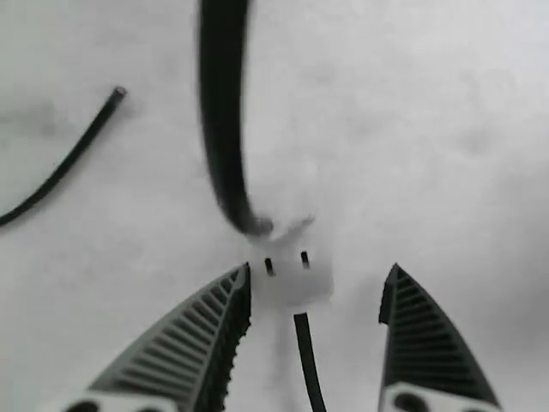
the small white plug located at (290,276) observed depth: 16 centimetres.
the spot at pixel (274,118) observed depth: 14 centimetres.
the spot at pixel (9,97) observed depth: 14 centimetres.
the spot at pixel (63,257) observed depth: 16 centimetres.
